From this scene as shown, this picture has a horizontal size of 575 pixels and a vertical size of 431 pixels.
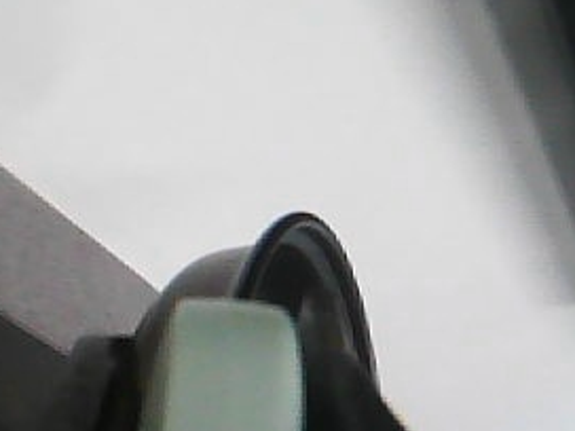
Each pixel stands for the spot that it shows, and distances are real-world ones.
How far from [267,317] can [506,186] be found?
0.601 meters

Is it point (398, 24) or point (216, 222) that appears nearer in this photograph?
point (398, 24)

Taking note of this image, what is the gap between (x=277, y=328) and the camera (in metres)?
0.107

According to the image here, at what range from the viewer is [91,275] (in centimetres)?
64.4

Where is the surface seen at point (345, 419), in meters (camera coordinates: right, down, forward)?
(0.005, 0.019, 0.100)

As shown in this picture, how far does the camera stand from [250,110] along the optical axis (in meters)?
0.576

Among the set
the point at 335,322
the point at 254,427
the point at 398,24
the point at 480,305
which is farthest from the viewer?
the point at 480,305

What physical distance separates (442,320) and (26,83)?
17.31 inches

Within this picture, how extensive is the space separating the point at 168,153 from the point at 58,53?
109mm

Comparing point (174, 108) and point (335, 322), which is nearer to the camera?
point (335, 322)

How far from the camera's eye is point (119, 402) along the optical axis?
10.6 centimetres

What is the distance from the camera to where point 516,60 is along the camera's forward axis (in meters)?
0.576

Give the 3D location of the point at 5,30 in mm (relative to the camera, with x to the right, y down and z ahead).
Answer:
(-136, -89, 491)

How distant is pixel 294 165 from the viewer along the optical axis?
63.1 cm

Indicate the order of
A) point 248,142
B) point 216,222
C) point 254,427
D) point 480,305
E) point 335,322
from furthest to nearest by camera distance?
point 480,305 > point 216,222 > point 248,142 > point 335,322 > point 254,427

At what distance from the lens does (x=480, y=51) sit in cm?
56.6

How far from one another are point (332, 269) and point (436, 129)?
0.388 metres

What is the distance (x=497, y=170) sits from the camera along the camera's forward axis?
672 mm

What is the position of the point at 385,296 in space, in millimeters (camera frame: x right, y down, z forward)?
(75, 62, 801)

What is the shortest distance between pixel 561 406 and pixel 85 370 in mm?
993

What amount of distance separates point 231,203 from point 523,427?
0.553 m

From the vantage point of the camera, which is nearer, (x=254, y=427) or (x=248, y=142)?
(x=254, y=427)

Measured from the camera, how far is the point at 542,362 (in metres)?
0.949
